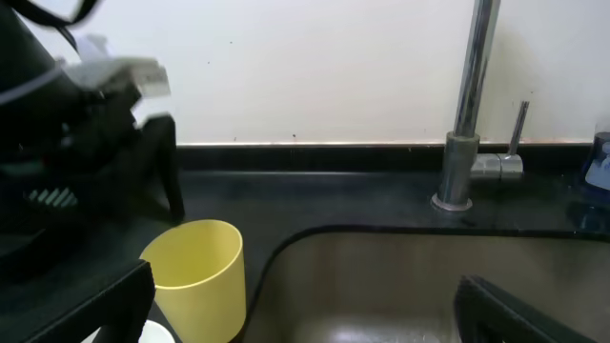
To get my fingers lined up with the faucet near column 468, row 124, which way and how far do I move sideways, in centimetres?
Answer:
18.2 cm to the right
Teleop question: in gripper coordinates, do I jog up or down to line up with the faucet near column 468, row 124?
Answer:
down
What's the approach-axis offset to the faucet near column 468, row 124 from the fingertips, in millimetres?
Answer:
272 mm
